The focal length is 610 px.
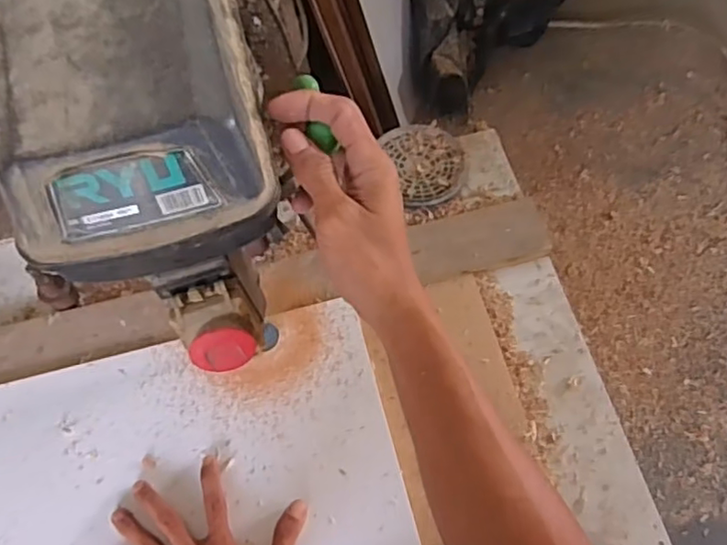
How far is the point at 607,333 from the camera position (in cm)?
87.3

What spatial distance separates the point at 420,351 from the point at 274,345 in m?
0.31

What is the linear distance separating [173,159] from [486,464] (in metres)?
0.24

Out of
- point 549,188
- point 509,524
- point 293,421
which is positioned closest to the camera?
point 509,524

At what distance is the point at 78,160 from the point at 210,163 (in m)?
0.06

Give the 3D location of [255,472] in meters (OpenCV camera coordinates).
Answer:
(-0.103, 0.198, 0.590)

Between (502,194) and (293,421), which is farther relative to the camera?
(502,194)

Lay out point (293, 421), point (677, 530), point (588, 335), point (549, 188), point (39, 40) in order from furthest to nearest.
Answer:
point (549, 188) > point (588, 335) > point (677, 530) > point (293, 421) > point (39, 40)

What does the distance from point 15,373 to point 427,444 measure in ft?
1.67

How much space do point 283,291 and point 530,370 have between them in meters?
0.28

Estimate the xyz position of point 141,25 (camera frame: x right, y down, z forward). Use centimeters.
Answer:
(-11.7, -13.0, 37.5)

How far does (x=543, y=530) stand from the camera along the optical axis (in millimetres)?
327

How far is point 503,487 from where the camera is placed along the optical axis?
341 millimetres

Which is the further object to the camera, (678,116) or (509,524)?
(678,116)

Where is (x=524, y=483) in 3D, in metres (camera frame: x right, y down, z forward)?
(0.097, 0.127, 0.343)

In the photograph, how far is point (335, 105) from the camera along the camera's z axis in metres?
0.40

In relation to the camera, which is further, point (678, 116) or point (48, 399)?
point (678, 116)

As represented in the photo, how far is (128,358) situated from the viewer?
66.8 cm

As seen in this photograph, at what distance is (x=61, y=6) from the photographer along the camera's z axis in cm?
39.0

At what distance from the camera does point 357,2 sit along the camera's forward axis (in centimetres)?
89.9

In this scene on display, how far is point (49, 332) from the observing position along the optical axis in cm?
70.2

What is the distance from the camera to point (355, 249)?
36.7 centimetres

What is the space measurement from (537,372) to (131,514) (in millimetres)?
426
